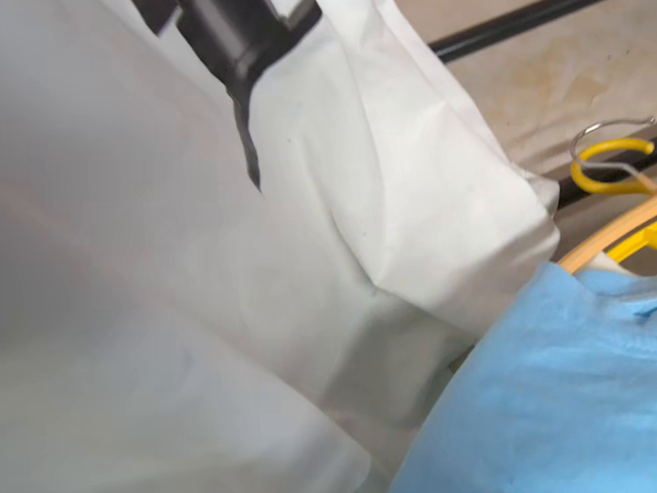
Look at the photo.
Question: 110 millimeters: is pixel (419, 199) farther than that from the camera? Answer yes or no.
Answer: Yes.

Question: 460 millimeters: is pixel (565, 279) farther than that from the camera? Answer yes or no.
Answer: No.

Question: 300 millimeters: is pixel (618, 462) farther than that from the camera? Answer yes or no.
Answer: No.

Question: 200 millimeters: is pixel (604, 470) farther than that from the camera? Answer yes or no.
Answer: No.

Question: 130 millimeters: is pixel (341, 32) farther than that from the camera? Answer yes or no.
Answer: Yes.

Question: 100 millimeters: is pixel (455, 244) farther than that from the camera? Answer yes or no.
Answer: Yes.

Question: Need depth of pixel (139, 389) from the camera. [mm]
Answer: 97 millimeters.

